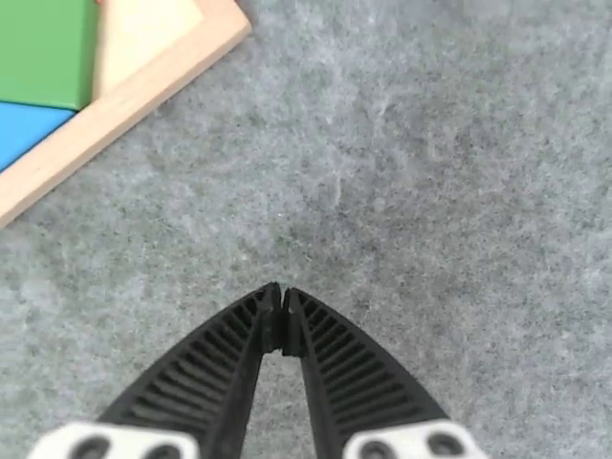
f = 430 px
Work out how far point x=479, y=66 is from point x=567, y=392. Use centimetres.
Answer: 12.7 cm
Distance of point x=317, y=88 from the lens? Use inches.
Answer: 5.9 in
